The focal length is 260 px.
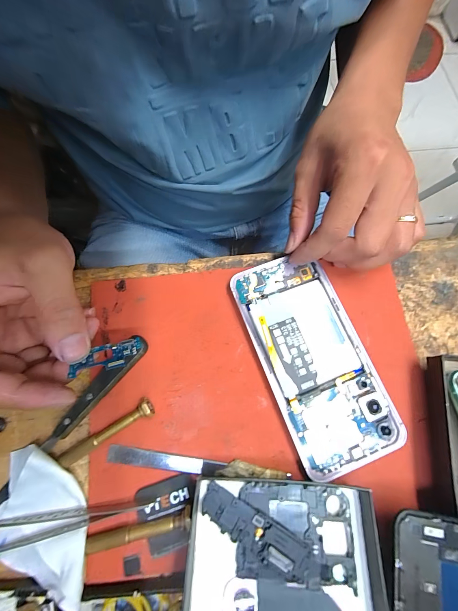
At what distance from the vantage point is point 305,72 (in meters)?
0.239

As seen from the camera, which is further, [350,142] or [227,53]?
[227,53]

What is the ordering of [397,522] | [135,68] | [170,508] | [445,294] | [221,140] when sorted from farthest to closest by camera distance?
[221,140], [445,294], [135,68], [170,508], [397,522]

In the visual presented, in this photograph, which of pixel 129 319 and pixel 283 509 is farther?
pixel 129 319

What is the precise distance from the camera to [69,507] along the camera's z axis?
0.176 meters

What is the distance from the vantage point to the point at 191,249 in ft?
1.289

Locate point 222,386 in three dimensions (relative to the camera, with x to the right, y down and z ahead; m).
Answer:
(-0.005, 0.062, 0.202)

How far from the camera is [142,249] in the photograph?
14.19 inches

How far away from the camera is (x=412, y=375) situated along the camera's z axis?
0.208m

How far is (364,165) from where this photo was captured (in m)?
0.163

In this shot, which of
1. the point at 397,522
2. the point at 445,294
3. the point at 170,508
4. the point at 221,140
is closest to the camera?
the point at 397,522

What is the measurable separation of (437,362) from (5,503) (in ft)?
1.021

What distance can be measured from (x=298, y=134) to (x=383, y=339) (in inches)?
9.84

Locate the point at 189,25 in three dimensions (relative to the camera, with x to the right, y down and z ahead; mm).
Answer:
(-27, -186, 176)

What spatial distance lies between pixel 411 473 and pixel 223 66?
34.3 centimetres

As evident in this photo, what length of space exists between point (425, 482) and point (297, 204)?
0.218 meters

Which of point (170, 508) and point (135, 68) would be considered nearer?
point (170, 508)

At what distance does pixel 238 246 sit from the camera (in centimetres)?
41.7

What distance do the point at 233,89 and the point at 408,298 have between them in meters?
0.243

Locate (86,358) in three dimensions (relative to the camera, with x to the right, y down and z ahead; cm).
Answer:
(-8.9, 3.3, 16.6)

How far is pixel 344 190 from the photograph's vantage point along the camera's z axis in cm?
17.0

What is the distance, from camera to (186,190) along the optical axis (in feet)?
0.968

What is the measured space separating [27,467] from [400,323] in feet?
0.952
